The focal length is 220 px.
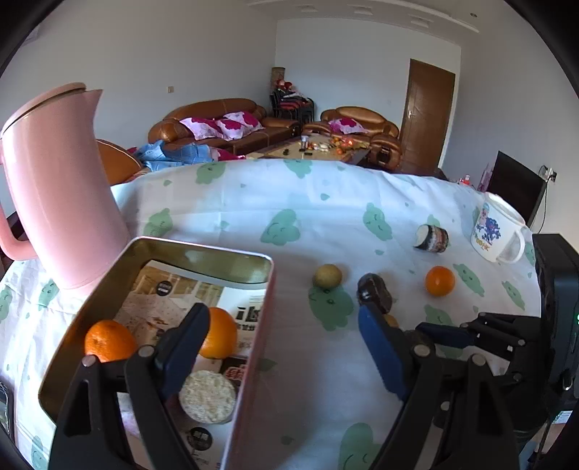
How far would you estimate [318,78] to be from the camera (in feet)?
10.436

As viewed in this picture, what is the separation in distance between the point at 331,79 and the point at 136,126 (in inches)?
131.26

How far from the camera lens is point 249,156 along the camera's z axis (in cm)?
154.4

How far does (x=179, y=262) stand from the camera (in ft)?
0.687

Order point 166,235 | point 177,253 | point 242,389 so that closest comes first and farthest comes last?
point 242,389 → point 177,253 → point 166,235

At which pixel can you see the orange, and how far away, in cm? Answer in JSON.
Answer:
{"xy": [440, 281], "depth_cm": 19.5}

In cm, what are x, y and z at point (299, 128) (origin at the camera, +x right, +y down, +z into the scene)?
(26.3, -192.7, 321.7)

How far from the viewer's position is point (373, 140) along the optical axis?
2.730 m

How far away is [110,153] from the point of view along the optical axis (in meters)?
0.818

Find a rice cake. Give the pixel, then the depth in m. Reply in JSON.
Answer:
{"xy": [207, 396], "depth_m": 0.100}

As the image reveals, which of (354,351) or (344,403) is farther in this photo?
(354,351)

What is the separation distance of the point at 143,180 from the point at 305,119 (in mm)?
3908

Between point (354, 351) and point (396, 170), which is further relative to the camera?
point (396, 170)

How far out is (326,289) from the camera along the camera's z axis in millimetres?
217

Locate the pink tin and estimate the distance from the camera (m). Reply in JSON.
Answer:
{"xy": [253, 347], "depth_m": 0.122}

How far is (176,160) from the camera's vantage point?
3.615 feet

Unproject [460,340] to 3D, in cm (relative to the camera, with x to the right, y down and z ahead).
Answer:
(14.6, 7.6, 12.6)

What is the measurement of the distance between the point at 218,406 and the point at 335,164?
34.0cm

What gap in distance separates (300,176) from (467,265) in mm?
294

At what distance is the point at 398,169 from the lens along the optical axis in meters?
3.059
